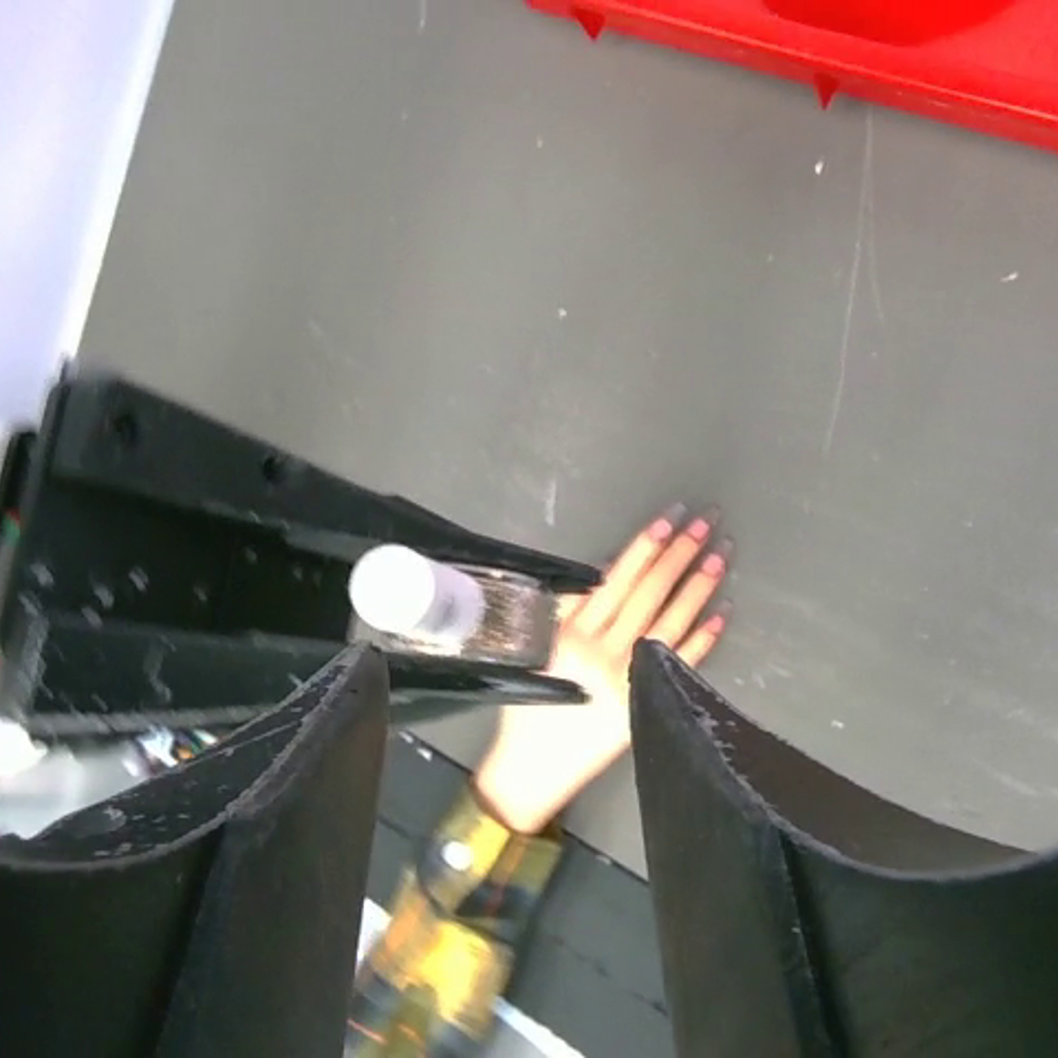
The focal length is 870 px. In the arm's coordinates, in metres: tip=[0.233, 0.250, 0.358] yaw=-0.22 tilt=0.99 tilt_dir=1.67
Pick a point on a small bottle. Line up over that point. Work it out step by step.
Small bottle: at (411, 596)
Where the gripper would land: (791, 601)
Error right in the image ≈ -0.021 m
Error up in the image ≈ 0.010 m
Image right, in the arm's axes = (cos(yaw), sin(yaw)) = (cos(-0.22), sin(-0.22)) = (0.976, -0.218)
Image up, in the arm's axes = (-sin(yaw), cos(yaw)) = (0.218, 0.976)
Move = error right · image right + error up · image up = -0.021 · (0.976, -0.218) + 0.010 · (0.218, 0.976) = (-0.018, 0.014) m
New position = tip + move = (0.233, 0.250) + (-0.018, 0.014) = (0.215, 0.264) m
Length of the move = √((-0.018)² + 0.014²) = 0.023 m
Lined up before the move (within 0.02 m)? 0.023 ≥ 0.02, so no
